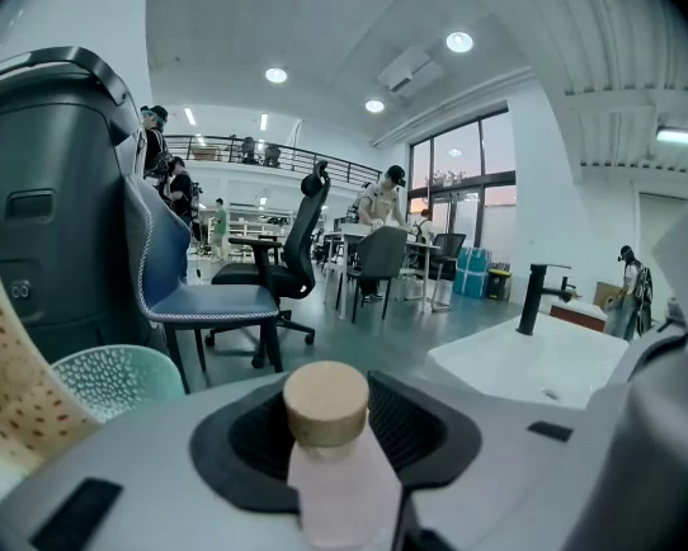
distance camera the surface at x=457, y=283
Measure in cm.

320.6

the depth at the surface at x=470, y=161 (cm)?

378.1

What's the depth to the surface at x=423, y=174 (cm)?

498.6

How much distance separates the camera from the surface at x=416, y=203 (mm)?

5255

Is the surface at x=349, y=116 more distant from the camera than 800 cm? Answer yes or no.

no

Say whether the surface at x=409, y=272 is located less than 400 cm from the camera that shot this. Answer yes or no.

yes

